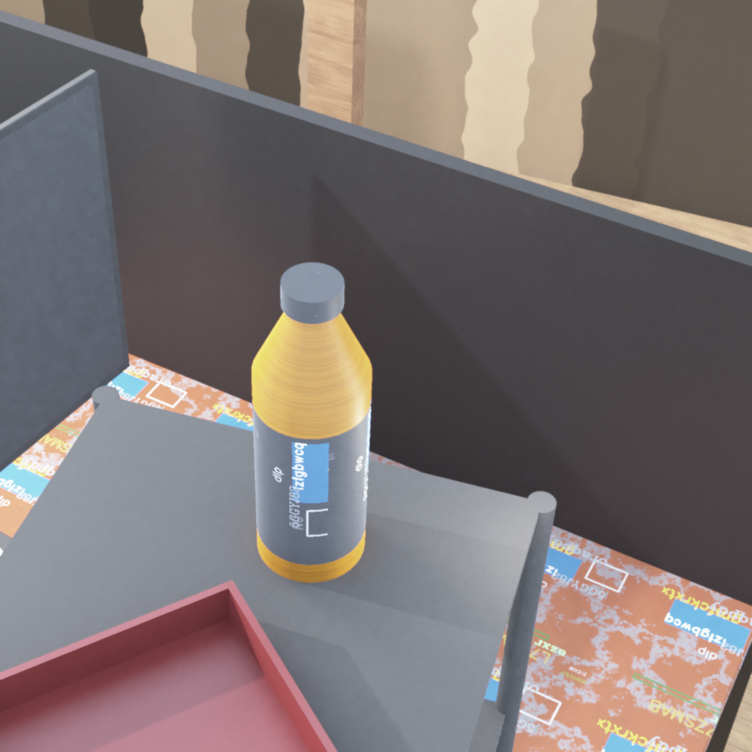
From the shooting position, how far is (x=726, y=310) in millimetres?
1334

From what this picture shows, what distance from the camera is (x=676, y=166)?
3468 millimetres

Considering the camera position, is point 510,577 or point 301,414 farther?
point 510,577

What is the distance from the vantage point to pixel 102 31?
149.90 inches

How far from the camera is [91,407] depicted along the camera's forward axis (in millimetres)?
1743

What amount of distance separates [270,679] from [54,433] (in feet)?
3.437

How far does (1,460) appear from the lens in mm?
1480

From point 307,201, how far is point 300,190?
0.52 inches

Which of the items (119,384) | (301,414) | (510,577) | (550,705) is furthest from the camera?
(119,384)

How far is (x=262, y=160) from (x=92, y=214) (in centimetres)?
18.8

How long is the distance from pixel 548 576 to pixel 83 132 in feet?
2.240

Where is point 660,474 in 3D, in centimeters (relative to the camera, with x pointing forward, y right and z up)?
(149.9, 29.8, -10.3)

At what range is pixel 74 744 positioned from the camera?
0.693 meters

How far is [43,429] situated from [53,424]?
17 mm

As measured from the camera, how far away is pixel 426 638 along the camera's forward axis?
0.751m

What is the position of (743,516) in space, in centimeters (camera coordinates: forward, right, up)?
(147.9, 37.9, -14.5)

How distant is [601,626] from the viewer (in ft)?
5.004

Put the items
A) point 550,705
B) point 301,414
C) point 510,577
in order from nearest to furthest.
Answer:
point 301,414 → point 510,577 → point 550,705

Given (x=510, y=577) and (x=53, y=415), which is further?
(x=53, y=415)

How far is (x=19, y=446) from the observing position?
149.7cm

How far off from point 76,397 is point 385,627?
867 millimetres

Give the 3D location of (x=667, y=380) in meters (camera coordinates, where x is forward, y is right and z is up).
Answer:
(1.419, 0.289, -0.005)

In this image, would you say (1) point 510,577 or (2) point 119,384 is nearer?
(1) point 510,577
